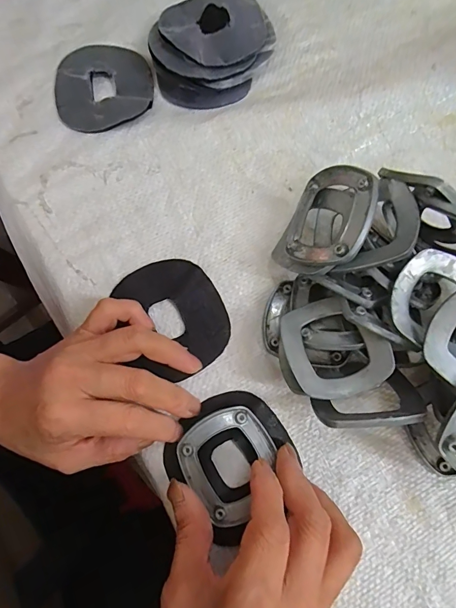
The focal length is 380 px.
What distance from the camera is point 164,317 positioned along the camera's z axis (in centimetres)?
26.5

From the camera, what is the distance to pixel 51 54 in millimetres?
323

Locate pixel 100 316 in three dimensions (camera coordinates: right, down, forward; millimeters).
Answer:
(-79, 8, 239)

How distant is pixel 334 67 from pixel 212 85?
10.4 cm

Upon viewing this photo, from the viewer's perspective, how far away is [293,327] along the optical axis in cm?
23.6

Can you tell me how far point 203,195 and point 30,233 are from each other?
13.2cm

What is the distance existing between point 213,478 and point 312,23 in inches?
14.61

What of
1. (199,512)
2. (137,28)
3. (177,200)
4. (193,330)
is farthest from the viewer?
(137,28)

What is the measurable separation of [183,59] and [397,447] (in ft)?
1.032

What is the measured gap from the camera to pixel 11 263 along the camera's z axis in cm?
65.3

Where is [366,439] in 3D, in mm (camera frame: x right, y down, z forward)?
(88, 86, 243)

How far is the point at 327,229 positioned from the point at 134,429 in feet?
0.560

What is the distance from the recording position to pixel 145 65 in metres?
0.320

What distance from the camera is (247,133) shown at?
0.297 m

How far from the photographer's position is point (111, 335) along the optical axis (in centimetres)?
22.9

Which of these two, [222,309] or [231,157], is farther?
[231,157]

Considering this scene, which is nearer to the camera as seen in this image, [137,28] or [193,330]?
[193,330]

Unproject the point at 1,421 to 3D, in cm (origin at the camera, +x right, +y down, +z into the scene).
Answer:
(-13.2, 6.9, 22.3)

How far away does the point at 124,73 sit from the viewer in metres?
0.313

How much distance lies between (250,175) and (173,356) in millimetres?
150

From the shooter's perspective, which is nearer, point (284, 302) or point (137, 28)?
point (284, 302)

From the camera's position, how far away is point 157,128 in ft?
0.988

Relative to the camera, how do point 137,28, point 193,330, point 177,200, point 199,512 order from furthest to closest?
point 137,28 → point 177,200 → point 193,330 → point 199,512
